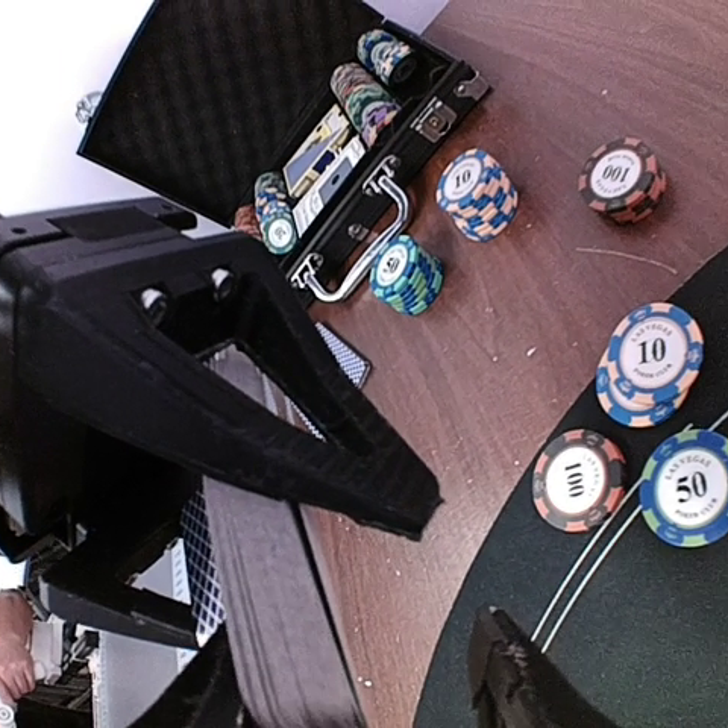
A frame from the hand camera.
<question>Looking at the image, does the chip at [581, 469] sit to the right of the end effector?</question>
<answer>yes</answer>
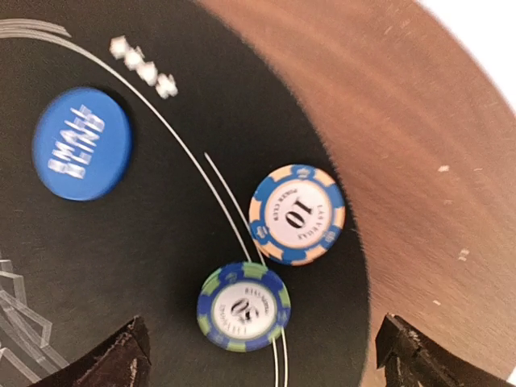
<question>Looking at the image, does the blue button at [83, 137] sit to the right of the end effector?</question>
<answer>no</answer>
